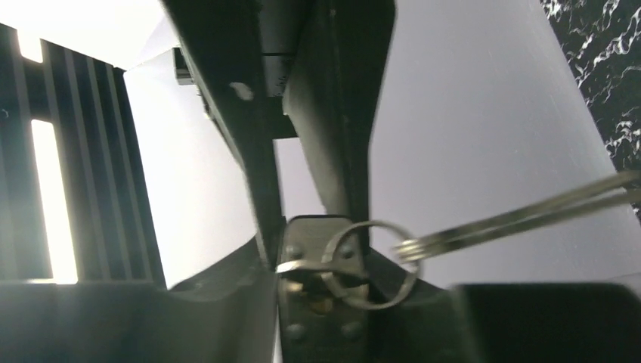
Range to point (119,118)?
about 2.2 m
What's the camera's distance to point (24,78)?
about 1.8 m
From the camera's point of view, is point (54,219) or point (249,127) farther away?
point (54,219)
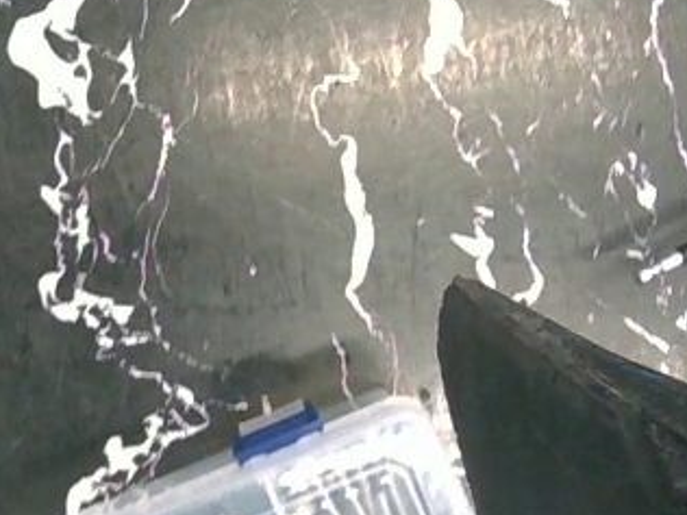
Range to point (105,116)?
about 0.3 m
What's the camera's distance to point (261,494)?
about 0.3 m
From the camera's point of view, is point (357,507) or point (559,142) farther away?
point (559,142)
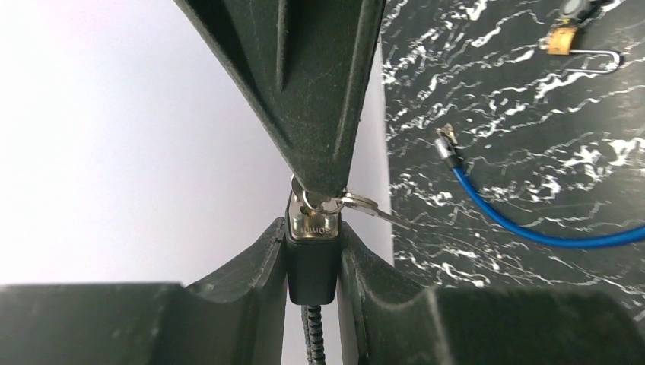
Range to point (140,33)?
about 0.6 m
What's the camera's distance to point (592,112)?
about 0.4 m
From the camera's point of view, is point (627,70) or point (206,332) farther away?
point (627,70)
